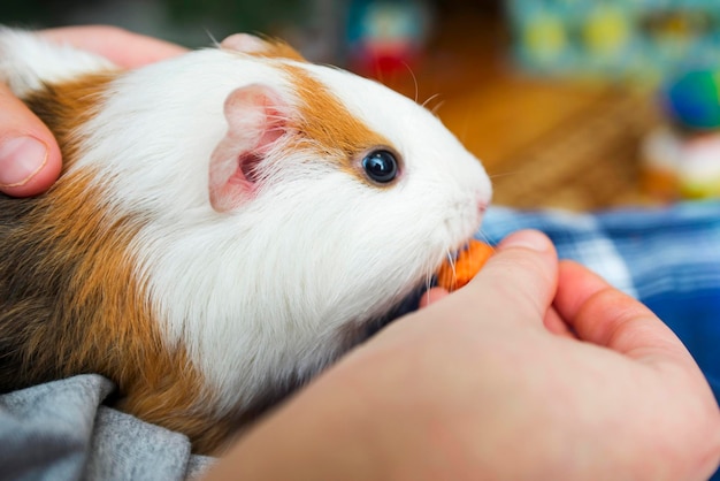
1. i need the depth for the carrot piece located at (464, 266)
0.242 meters
